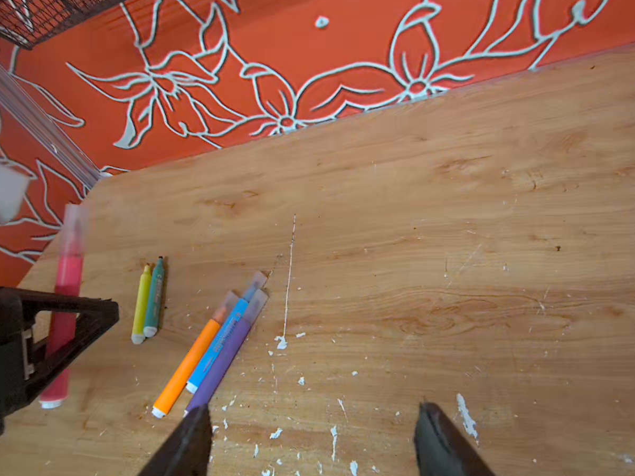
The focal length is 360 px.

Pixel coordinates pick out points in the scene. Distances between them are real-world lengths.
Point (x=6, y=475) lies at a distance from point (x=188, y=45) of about 0.575 meters.
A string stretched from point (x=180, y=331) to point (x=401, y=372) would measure 0.261 meters.
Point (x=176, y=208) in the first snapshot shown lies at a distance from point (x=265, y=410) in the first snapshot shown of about 0.386 meters.
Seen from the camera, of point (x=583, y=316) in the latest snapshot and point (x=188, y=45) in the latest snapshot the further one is point (x=188, y=45) in the latest snapshot.
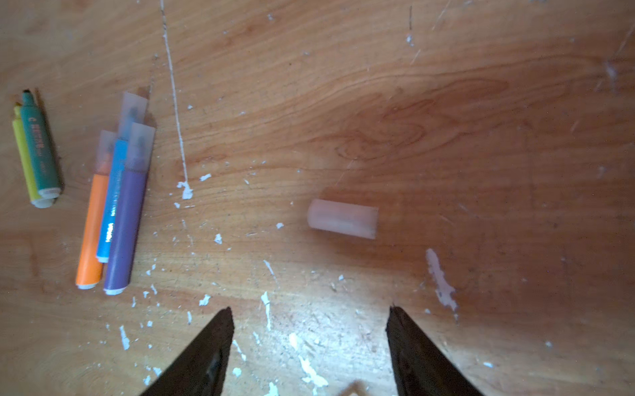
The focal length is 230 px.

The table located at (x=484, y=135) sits 0.106 meters from the camera.
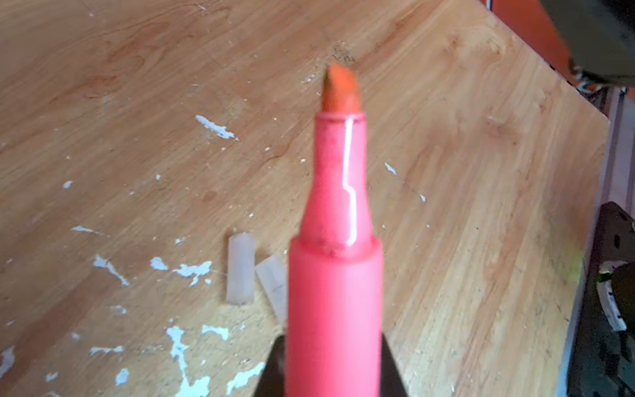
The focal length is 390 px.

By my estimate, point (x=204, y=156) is 0.260 meters from the camera.
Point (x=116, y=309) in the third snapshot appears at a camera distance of 0.215 meters.
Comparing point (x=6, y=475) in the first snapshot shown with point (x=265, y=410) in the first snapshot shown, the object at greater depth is point (x=6, y=475) in the first snapshot shown.
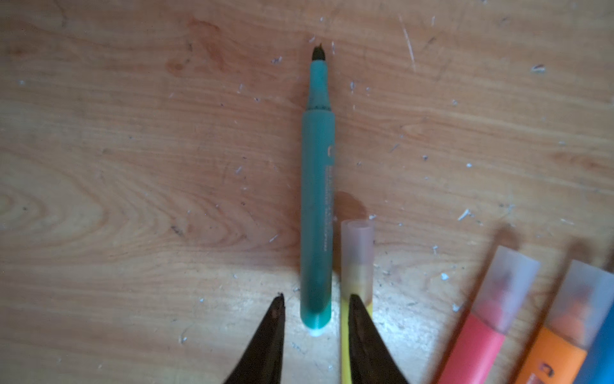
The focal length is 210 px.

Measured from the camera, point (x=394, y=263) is 0.111 meters away.
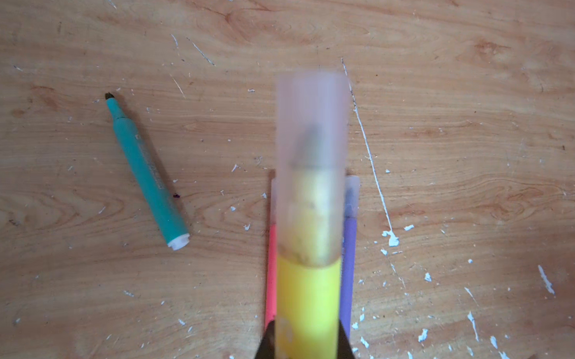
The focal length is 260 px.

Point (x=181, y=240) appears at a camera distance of 0.187 meters.
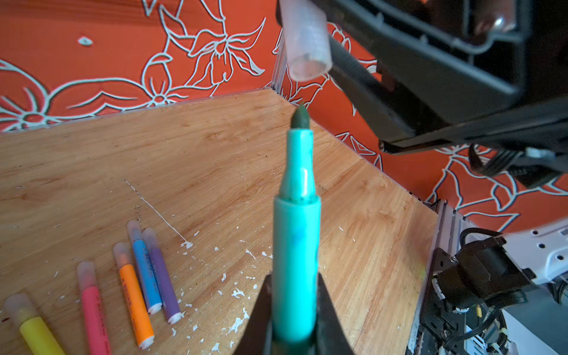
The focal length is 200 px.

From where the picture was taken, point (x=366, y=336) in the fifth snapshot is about 0.205 meters away.
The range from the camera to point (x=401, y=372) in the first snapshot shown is 0.302 meters.
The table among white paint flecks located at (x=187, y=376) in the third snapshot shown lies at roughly 0.218 meters from the camera.
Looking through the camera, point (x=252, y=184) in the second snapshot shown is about 0.149 meters away.
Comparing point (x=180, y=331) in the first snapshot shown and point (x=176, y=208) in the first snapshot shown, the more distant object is point (x=176, y=208) in the first snapshot shown.
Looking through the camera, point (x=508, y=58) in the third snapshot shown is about 0.439 meters away.
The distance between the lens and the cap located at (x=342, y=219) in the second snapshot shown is 0.119 meters.
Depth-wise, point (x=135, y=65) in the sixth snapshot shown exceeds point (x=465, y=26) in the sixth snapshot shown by 0.401 meters.
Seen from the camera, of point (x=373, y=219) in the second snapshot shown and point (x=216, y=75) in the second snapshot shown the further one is point (x=216, y=75) in the second snapshot shown.
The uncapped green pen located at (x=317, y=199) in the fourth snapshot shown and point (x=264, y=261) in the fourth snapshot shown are 0.045 meters apart.
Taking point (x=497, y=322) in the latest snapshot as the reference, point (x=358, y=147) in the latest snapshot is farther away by 0.364 meters.
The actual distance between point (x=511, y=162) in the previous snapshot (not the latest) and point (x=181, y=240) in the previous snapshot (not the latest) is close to 0.343 meters.
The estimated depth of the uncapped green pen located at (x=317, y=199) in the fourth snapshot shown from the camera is 0.094 meters.
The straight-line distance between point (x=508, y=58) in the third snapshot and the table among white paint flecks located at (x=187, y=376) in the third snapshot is 0.434 meters.
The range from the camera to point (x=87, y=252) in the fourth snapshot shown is 0.114 meters.
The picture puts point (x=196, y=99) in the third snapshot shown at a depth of 0.272 meters.
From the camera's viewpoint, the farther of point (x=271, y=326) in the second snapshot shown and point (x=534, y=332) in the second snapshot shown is point (x=271, y=326) in the second snapshot shown.
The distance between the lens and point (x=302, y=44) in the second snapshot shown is 0.135 meters.
